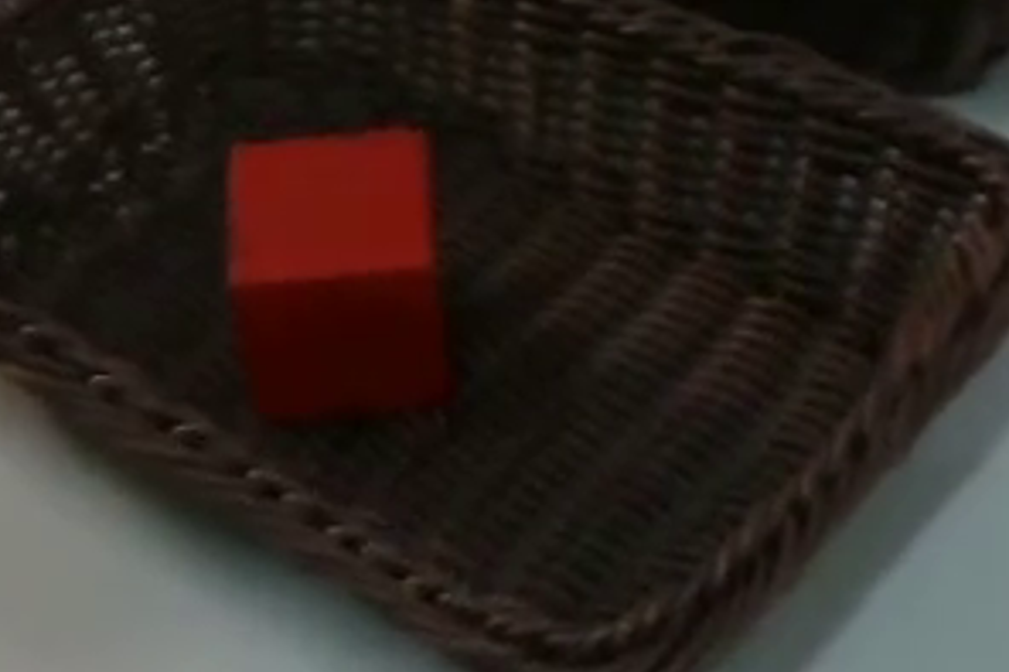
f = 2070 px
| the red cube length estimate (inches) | 2.7 |
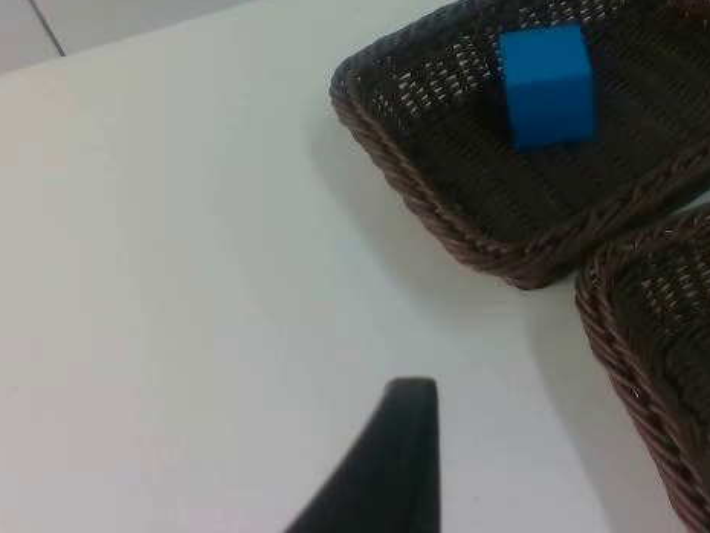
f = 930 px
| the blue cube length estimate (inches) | 2.7 |
